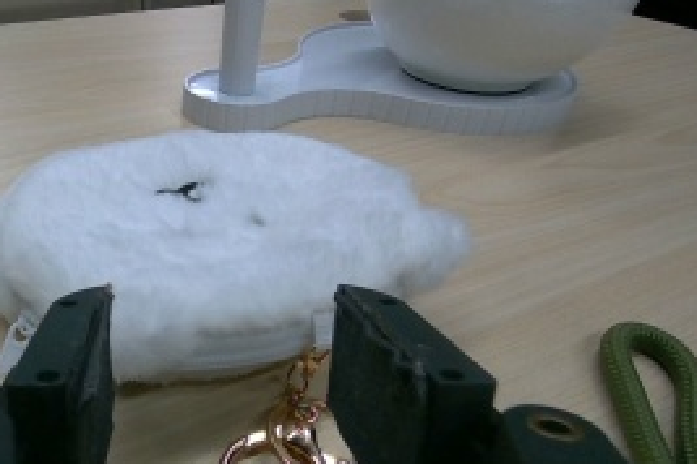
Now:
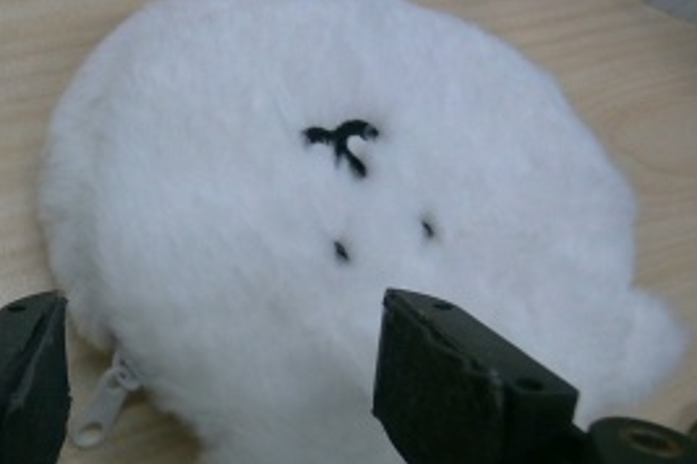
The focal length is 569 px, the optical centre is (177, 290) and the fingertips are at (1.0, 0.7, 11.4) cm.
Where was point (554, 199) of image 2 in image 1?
[346, 188]
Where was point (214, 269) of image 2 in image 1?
[87, 245]
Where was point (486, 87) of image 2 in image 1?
[283, 151]
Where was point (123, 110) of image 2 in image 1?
[23, 188]
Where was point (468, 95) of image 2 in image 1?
[271, 157]
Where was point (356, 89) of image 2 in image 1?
[185, 163]
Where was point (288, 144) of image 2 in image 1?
[138, 191]
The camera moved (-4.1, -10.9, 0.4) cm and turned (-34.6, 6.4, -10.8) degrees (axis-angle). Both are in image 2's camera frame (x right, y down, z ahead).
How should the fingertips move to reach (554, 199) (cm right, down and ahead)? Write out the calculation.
Same point in image 1: (346, 188)
Lens distortion: small
Without the rotation = (346, 188) rotated by (34.6, -6.4, 10.8) degrees = (384, -212)
Parallax in y = -212 - 199 = -411 px
Pixels from centre = -212 - 290 = -502 px
Depth = (focal length · move down - pixels from centre · move ahead) / parallax = (569 · (-10.9) - (-502) · 0.4) / (-411) = (-6202.1 - (-200.8)) / (-411) = -6001.3 / (-411) = 14.6 cm
Right of the camera = (x - centre x) · depth / focal length = (554 - 177) · 14.6 / 569 = 9.7 cm
Down from the camera = (y - centre y) · depth / focal length = (199 - 290) · 14.6 / 569 = -2.3 cm
Offset = (right, down, depth) - fingertips = (9.7, -2.3, 14.6) - (1.0, 0.7, 11.4) = (8.7, -3.0, 3.2) cm
Is that point where the fingertips would close? no
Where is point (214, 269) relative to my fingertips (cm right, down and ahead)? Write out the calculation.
Same point in image 1: (87, 245)
Lens distortion: small
Without the rotation = (87, 245) rotated by (34.6, -6.4, 10.8) degrees = (35, -211)
Parallax in y = -211 - 269 = -480 px
Pixels from centre = -211 - 290 = -501 px
Depth = (focal length · move down - pixels from centre · move ahead) / parallax = (569 · (-10.9) - (-501) · 0.4) / (-480) = (-6202.1 - (-200.4)) / (-480) = -6001.7 / (-480) = 12.5 cm
Right of the camera = (x - centre x) · depth / focal length = (214 - 177) · 12.5 / 569 = 0.8 cm
Down from the camera = (y - centre y) · depth / focal length = (269 - 290) · 12.5 / 569 = -0.5 cm
Offset = (right, down, depth) - fingertips = (0.8, -0.5, 12.5) - (1.0, 0.7, 11.4) = (-0.2, -1.2, 1.1) cm
Is that point where the fingertips would close? maybe
